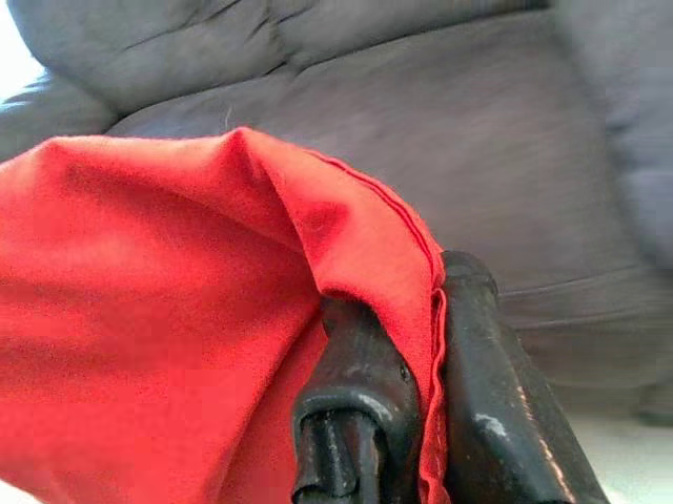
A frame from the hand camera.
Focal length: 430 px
Query: Distance of pixel x=6, y=205 from the lens, in mm?
Result: Approx. 108 millimetres
Query: Judging from the image, how far is pixel x=143, y=192 from pixel x=267, y=395, in mm?
Result: Approx. 58 millimetres
Query: Distance of pixel x=267, y=395 from the lens, in mm?
Result: Approx. 106 millimetres
Query: Pixel x=481, y=111 or pixel x=272, y=365, which one's closer?
Result: Pixel x=272, y=365
Query: Compute the depth of pixel x=471, y=318 in camera coordinates. Use mm.
Result: Approx. 63 millimetres
Query: Give the depth of pixel x=143, y=192 relative to the camera. Use mm.
Result: Approx. 99 millimetres
Query: Depth to pixel x=233, y=263, please. Use mm.
Result: Approx. 101 millimetres
Query: What's the as-the-crow-flies distance from pixel x=272, y=365 to pixel x=481, y=111, in mm?
Result: Approx. 464 millimetres
